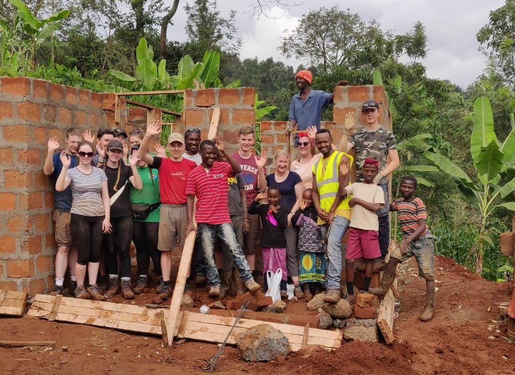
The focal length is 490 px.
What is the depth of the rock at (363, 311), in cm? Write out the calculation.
Endpoints: (353, 311), (376, 312)
True span ≈ 21.7 cm
Span in pixels = √((376 - 353)² + (312 - 311)²) = 23 px
Distance = focal length · true span / span in pixels = 490 · 21.7 / 23 = 462.3 cm
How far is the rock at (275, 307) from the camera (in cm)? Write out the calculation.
Endpoints: (262, 308), (284, 310)
True span ≈ 24.0 cm
Span in pixels = √((284 - 262)² + (310 - 308)²) = 22 px
Distance = focal length · true span / span in pixels = 490 · 24.0 / 22 = 534.5 cm
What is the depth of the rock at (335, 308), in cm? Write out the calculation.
Endpoints: (321, 308), (352, 308)
True span ≈ 29.0 cm
Span in pixels = 352 - 321 = 31 px
Distance = focal length · true span / span in pixels = 490 · 29.0 / 31 = 458.4 cm
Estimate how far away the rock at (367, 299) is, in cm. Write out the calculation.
Endpoints: (355, 300), (378, 300)
True span ≈ 21.4 cm
Span in pixels = 378 - 355 = 23 px
Distance = focal length · true span / span in pixels = 490 · 21.4 / 23 = 455.9 cm
